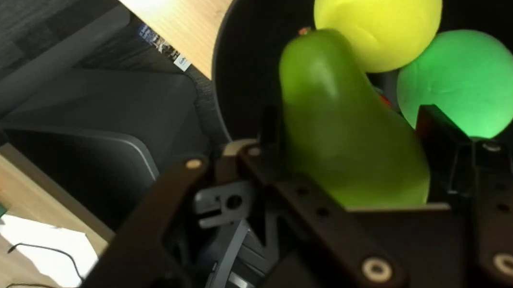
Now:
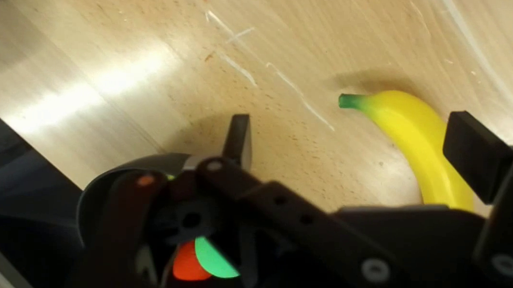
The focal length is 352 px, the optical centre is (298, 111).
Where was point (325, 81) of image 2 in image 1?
out of view
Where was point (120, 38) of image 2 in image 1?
out of view
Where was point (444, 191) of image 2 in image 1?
out of view
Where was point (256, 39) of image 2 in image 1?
out of view
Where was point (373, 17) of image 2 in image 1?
out of view
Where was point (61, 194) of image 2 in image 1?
[84, 107]
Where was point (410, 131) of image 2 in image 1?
out of view
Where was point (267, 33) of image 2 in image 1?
out of view
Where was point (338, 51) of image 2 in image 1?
out of view
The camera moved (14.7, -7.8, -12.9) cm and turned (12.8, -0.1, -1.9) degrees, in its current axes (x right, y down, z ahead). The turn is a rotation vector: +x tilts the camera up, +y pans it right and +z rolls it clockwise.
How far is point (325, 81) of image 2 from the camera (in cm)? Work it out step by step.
Same point in image 1: out of view, so can't triangulate
Depth ~ 27.4 cm
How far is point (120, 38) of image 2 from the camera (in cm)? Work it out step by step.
Same point in image 1: out of view, so can't triangulate
Depth ~ 29.8 cm
